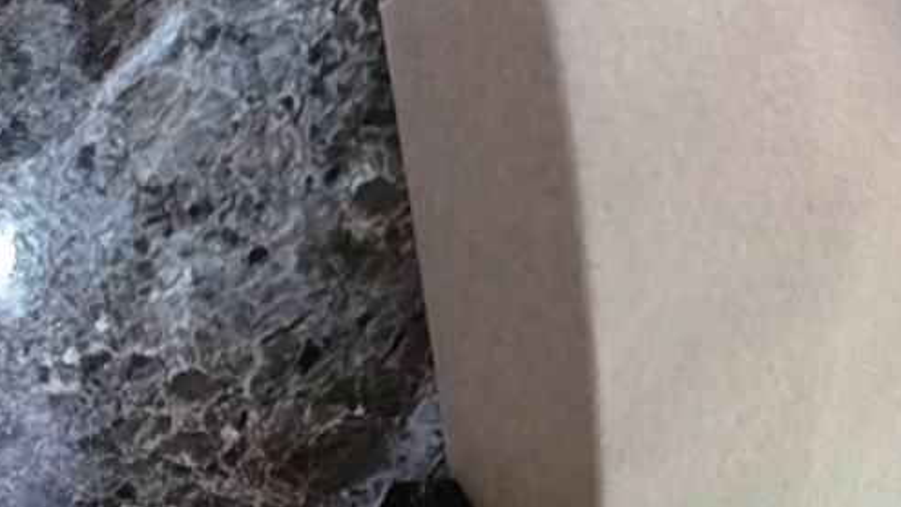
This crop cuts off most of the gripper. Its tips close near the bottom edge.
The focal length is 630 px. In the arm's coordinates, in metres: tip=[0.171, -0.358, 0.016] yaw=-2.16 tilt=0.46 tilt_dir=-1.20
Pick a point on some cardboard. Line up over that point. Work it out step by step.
Cardboard: at (699, 81)
Where the gripper would land: (417, 492)
Error right in the picture ≈ 0.013 m
Error up in the picture ≈ 0.064 m
Picture right, in the arm's axes = (cos(yaw), sin(yaw)) = (cos(-2.16), sin(-2.16)) = (-0.556, -0.831)
Picture up, in the arm's axes = (-sin(yaw), cos(yaw)) = (0.831, -0.556)
Move = error right × picture right + error up × picture up = 0.013 × (-0.556, -0.831) + 0.064 × (0.831, -0.556) = (0.046, -0.046) m
Target = tip + move = (0.171, -0.358) + (0.046, -0.046) = (0.217, -0.404) m
Length of the move = √(0.046² + (-0.046)²) = 0.065 m
Lined up before moving (within 0.02 m)? 0.065 ≥ 0.02, so no
